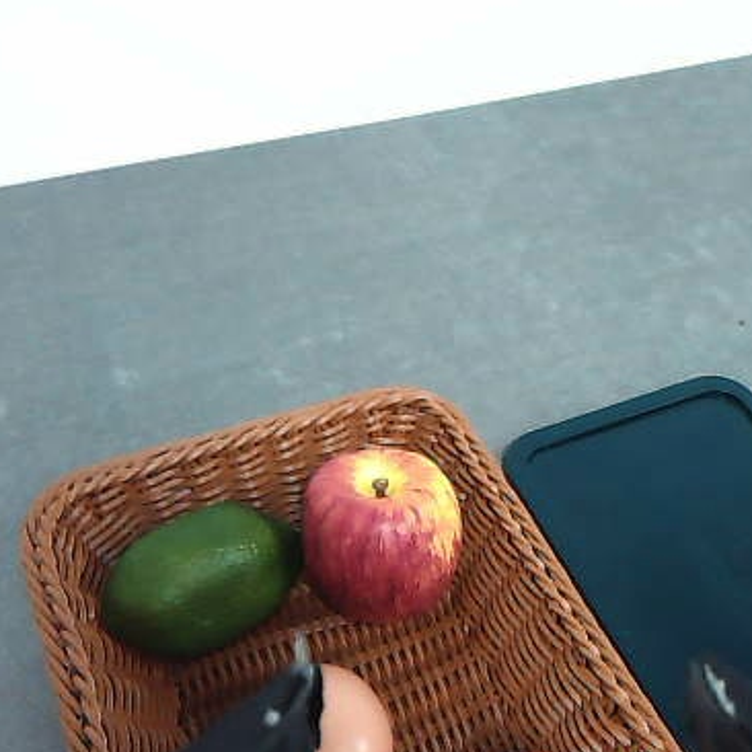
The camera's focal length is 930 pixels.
Looking from the camera, should the label 'the avocado is on the left of the apple' be rejected? Answer: no
If the picture were mirrored horizontally, on which side of the avocado would the apple show up, left or right? Answer: left
